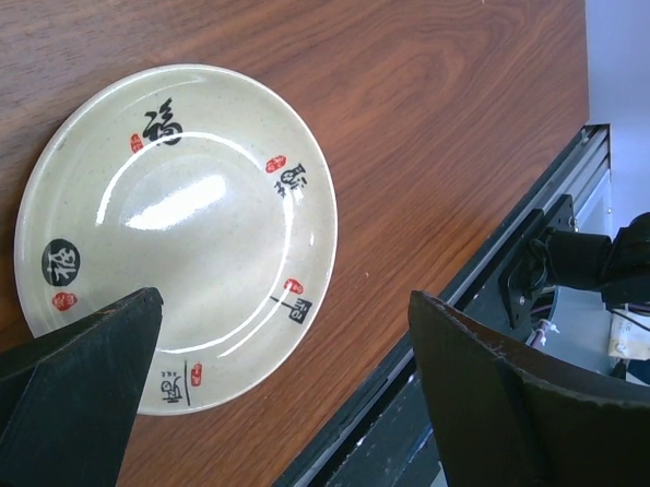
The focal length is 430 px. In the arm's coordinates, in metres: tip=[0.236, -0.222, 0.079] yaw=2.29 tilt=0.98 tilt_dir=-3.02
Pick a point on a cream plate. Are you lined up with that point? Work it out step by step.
Cream plate: pixel (185, 183)
Where the gripper would land if lowered vertically: (194, 270)
Gap right in the image ≈ -0.005 m
Gap up in the image ≈ 0.040 m
Image right, in the arm's axes = (cos(yaw), sin(yaw)) = (cos(2.29), sin(2.29)) = (-0.659, 0.752)
Image up, in the arm's axes = (-sin(yaw), cos(yaw)) = (-0.752, -0.659)
Move = gap right · image right + gap up · image up = -0.005 · (-0.659, 0.752) + 0.040 · (-0.752, -0.659) = (-0.027, -0.030) m
Goal = tip + move = (0.236, -0.222) + (-0.027, -0.030) = (0.209, -0.252) m
Distance to move = √((-0.027)² + (-0.030)²) = 0.040 m
Lined up (within 0.02 m)? 0.040 ≥ 0.02, so no
